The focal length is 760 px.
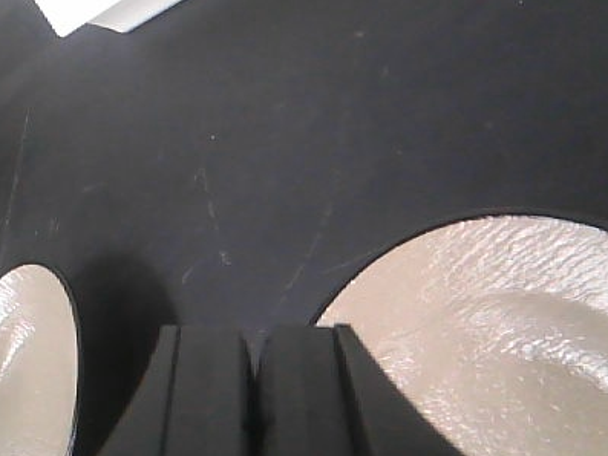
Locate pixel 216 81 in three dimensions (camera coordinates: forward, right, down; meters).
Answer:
(0.546, -0.063, -0.107)

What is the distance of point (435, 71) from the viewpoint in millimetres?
406

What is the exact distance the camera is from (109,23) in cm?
64.2

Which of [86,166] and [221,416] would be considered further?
[86,166]

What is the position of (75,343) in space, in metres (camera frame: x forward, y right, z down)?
(0.524, -0.157, 0.080)

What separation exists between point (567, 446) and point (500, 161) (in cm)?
13.5

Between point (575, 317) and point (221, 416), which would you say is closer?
point (221, 416)

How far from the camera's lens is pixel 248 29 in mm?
535

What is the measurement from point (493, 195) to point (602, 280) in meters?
0.097

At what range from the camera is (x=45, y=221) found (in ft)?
2.234

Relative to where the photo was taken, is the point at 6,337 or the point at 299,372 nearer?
the point at 299,372

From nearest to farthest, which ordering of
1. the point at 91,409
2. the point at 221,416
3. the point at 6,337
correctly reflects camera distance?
the point at 221,416
the point at 91,409
the point at 6,337

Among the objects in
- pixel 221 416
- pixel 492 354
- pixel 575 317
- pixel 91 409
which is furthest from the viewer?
pixel 91 409

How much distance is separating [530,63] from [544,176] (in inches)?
2.31

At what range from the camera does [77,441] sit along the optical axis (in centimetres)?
49.4

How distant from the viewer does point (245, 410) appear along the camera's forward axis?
93 millimetres

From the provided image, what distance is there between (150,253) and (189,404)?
0.468 metres

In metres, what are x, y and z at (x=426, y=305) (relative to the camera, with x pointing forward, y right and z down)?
(0.323, 0.051, 0.032)

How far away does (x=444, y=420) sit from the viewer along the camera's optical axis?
1.055ft

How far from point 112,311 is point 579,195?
35.8 cm

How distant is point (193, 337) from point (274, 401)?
18mm

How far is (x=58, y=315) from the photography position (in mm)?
535

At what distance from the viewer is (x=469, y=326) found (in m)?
0.313
